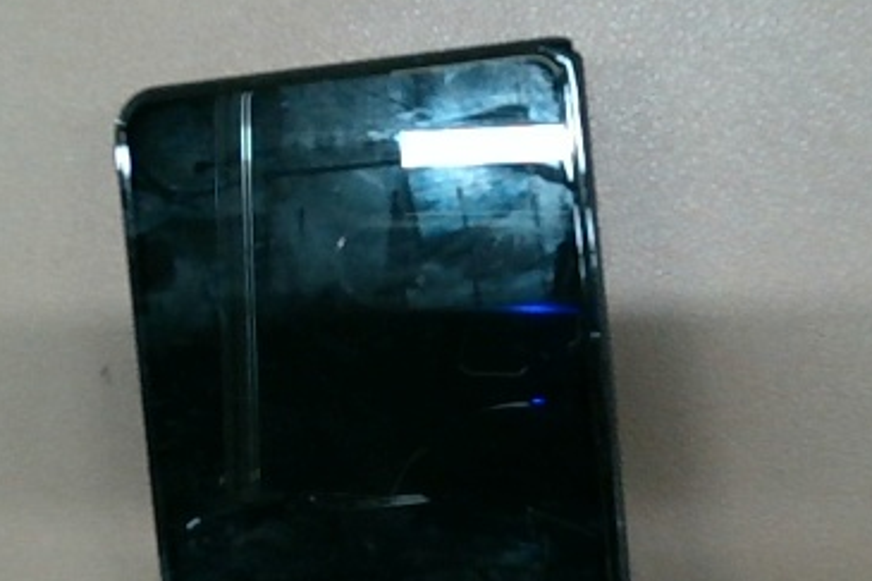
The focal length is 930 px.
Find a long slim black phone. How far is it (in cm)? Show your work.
Pixel: (361, 240)
Endpoints: (153, 481), (612, 436)
Size in the image = sqrt((612 - 153)**2 + (481 - 436)**2) = 461 px
Actual size ~ 6.5 cm
Depth = focal length * actual size / size in the image = 930 * 6.5 / 461 = 13.1 cm
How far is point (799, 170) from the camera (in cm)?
13.8
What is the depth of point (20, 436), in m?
0.152
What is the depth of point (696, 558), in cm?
14.2
